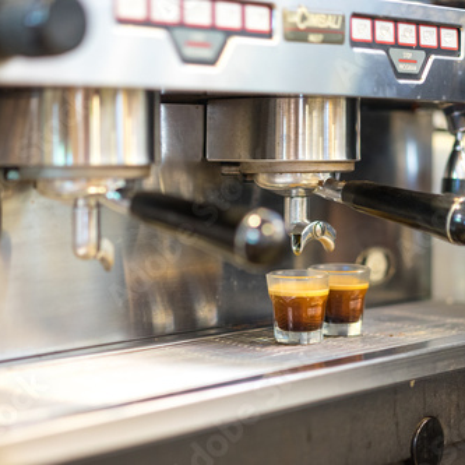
Q1. What depth would a depth sensor at the camera report for the glass of espresso at (298, 305) in m? Roughly is fine. Just the number.
A1. 1.16

Q2. Guess how far the control panel at (405, 42) is from the lens. In m, please. Roughly is fine. Just the number.
A2. 1.10

Q3. Distance of the portafilter black handle at (414, 208) from the lens in m? Roughly is fine. Just the number.
A3. 1.07

Q4. What's the distance from my viewpoint to the spot at (326, 140) in m? Roughly is fine. Just the number.
A4. 1.11

Q5. Please compute the straight-line distance between the portafilter black handle at (414, 208) and the glass of espresso at (298, 305). In m, please. Roughly is fine. Just the number.
A5. 0.15

Q6. From this vantage point, how far off is the spot at (30, 112) in m? Roughly is fine. Just the number.
A6. 0.97

